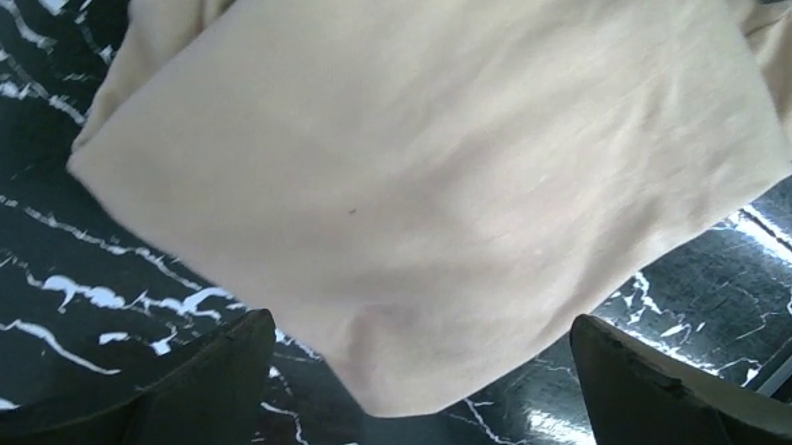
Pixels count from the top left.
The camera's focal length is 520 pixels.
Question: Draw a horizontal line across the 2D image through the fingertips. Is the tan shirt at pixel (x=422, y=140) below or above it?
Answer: above

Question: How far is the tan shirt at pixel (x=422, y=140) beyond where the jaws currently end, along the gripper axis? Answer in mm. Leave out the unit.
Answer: 56

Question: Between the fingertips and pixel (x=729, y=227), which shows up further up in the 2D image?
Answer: pixel (x=729, y=227)

